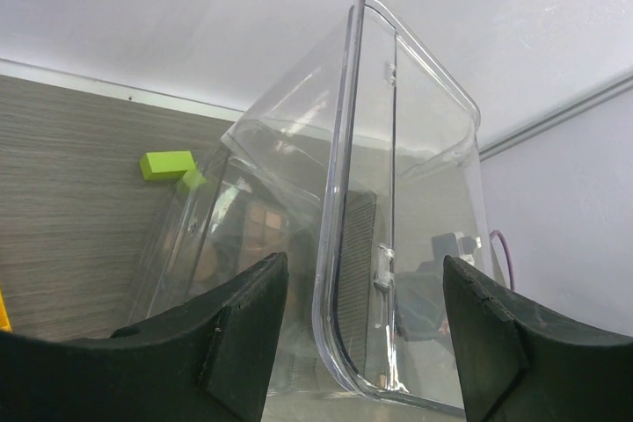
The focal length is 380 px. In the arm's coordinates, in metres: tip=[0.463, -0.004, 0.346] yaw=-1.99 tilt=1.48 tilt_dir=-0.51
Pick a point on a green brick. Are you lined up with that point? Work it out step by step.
Green brick: pixel (163, 166)
Where the gripper would land if lowered vertically: (127, 370)
Gap right in the picture: about -0.035 m, ignoring height (the point only appears right of the landing spot because of the viewpoint)
Gap up in the picture: about 0.207 m
Picture right, in the arm's axes = (cos(yaw), sin(yaw)) = (cos(-1.99), sin(-1.99)) = (-0.407, -0.913)
Picture up, in the arm's axes = (-sin(yaw), cos(yaw)) = (0.913, -0.407)
Move = gap right * picture right + gap up * picture up = -0.035 * (-0.407, -0.913) + 0.207 * (0.913, -0.407) = (0.203, -0.052) m
Goal = tip + move = (0.463, -0.004) + (0.203, -0.052) = (0.666, -0.056) m
Distance to move = sqrt(0.203^2 + (-0.052)^2) = 0.210 m
Lined up (within 0.02 m)? 0.210 >= 0.02, so no
